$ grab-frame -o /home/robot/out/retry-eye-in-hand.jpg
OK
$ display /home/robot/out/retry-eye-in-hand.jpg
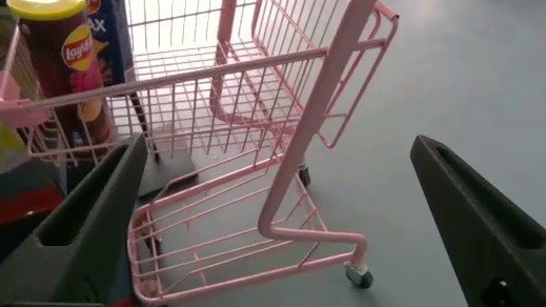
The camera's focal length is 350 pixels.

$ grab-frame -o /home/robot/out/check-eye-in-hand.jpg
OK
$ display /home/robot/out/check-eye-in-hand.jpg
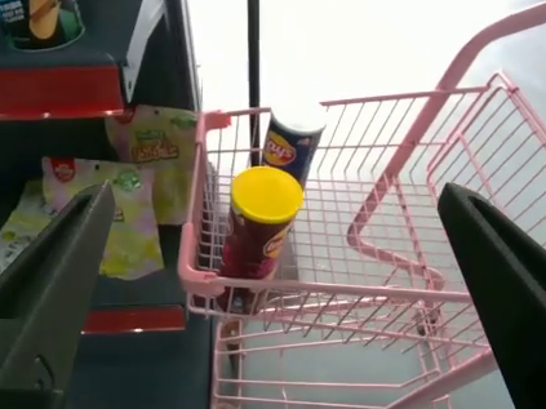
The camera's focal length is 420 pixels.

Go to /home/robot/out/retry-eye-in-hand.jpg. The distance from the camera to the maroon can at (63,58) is 34.8 centimeters.
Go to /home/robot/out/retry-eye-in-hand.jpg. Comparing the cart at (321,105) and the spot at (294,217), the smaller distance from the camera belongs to the cart at (321,105).
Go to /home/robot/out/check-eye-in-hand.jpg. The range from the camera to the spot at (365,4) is 261.2 centimeters.
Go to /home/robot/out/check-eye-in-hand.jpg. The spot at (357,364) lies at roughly 108.6 centimeters from the camera.
